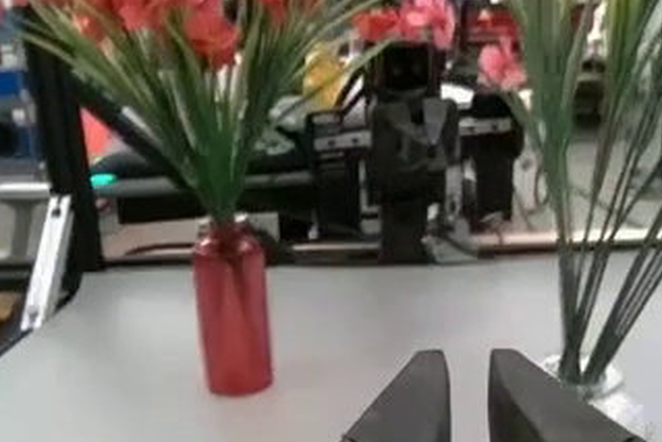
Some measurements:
What's the minimum gripper opening that fits around the red vase at (233, 314)? [cm] A rough figure will do. Say it as you would aloud.
=> Five centimetres
What size is the red vase at (233, 314) along its longest edge? [cm] A rough figure will do. Say it as you would aloud.
=> Twelve centimetres
